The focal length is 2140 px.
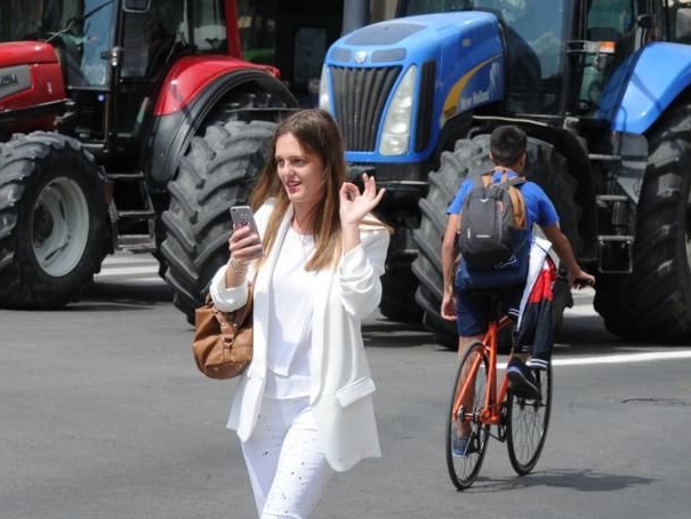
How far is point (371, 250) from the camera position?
6.19m

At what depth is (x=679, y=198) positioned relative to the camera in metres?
15.5

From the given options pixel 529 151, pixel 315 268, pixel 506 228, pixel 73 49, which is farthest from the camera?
pixel 73 49

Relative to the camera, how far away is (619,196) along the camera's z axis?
50.5 ft

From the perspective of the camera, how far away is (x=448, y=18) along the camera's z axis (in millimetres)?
14949

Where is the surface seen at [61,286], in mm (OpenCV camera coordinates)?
(-2180, 206, 16350)

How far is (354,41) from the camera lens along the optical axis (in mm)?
15013

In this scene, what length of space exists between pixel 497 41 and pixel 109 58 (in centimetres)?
371

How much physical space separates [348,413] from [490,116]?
926cm

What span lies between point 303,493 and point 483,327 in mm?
4235

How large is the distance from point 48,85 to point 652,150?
15.9ft

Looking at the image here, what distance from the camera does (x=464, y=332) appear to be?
10.1 metres

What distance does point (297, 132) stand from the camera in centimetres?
617

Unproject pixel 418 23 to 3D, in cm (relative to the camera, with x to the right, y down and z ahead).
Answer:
(51, -164, 1490)

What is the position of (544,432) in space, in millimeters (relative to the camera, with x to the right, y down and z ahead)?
(943, 821, 10164)

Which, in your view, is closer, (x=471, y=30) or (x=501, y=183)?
(x=501, y=183)

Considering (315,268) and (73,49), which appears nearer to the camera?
(315,268)

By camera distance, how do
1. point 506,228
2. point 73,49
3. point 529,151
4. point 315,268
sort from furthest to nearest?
point 73,49 > point 529,151 > point 506,228 > point 315,268

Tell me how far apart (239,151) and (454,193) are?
188 centimetres

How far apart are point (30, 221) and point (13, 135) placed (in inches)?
44.0

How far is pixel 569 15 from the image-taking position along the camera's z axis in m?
15.2

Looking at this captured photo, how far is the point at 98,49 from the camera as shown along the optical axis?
17.3 m

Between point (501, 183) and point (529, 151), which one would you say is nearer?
point (501, 183)
